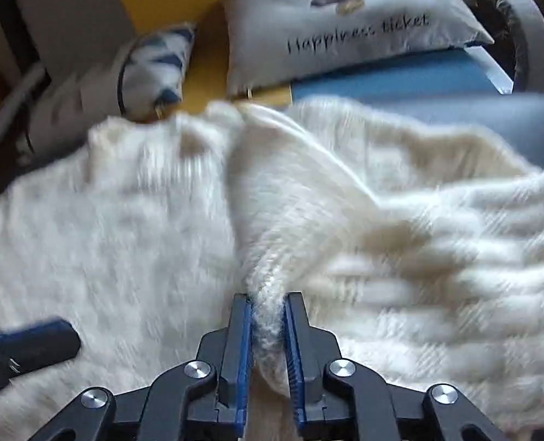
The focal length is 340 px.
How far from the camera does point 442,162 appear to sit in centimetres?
16.0

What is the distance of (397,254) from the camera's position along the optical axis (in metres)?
0.144

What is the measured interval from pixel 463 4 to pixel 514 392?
688mm

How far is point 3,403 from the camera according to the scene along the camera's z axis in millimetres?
157

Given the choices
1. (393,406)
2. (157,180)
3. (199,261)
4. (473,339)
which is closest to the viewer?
(393,406)

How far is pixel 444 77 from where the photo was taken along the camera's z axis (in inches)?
19.45

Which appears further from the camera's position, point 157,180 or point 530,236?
point 157,180

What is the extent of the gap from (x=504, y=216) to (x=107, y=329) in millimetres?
212

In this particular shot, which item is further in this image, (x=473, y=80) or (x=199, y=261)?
(x=473, y=80)

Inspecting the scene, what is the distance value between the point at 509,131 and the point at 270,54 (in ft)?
1.570

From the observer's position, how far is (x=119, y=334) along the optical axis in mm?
162

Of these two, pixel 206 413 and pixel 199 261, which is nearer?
pixel 206 413

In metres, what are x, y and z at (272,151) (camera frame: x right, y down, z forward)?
(0.000, -0.028, 0.132)

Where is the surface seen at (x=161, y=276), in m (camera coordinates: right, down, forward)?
(-0.061, 0.031, 0.178)

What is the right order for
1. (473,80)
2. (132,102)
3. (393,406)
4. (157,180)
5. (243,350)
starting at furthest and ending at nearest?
(132,102) → (473,80) → (157,180) → (243,350) → (393,406)

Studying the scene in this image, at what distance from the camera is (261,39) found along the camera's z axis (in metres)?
0.562

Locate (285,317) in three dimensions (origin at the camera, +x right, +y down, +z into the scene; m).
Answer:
(0.005, 0.033, 0.110)

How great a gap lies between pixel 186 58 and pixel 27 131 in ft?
1.469

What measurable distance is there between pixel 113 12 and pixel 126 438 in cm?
96.9

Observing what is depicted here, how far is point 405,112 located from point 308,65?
1.309 ft

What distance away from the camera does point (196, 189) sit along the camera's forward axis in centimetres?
21.1

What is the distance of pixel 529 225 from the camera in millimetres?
121

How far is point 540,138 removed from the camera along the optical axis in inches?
6.90
